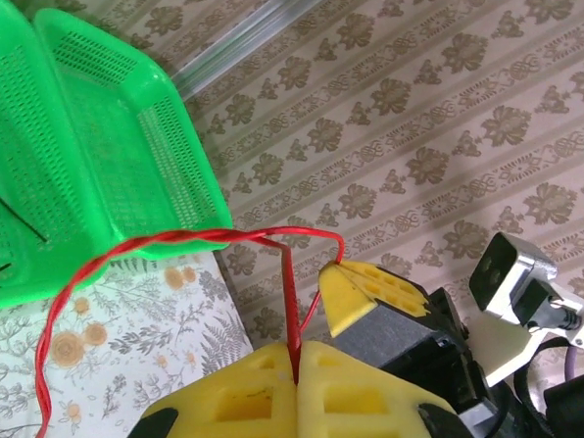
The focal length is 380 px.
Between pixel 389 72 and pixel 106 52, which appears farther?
pixel 389 72

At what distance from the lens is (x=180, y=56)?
0.77 meters

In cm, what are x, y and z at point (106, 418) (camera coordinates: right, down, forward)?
(-20.9, 22.5, 42.2)

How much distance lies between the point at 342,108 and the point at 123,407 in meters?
0.58

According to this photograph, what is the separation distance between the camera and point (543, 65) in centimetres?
59.4

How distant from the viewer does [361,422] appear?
0.06 meters

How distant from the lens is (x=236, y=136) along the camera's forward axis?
2.620 feet

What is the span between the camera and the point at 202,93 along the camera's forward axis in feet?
2.72

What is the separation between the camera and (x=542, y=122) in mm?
596

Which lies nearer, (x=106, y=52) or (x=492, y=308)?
(x=492, y=308)

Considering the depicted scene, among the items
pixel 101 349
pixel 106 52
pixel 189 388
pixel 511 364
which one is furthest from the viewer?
pixel 106 52

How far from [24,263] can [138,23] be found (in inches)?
17.47

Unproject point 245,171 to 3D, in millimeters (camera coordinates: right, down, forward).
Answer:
(-97, -97, 792)

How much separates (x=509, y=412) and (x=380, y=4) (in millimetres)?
681

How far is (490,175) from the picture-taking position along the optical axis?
62.4 cm

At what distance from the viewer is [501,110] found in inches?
24.26

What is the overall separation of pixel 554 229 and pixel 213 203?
0.55 m
